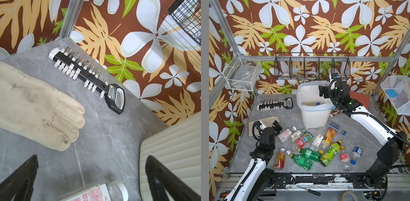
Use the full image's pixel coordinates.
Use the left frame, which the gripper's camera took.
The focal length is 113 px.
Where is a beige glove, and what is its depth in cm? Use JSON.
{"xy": [14, 104], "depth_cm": 23.5}
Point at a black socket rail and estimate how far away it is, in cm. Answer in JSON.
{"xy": [87, 76], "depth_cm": 40.6}
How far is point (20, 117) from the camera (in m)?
0.229
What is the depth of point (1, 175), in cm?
18.2
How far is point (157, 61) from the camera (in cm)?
46.4
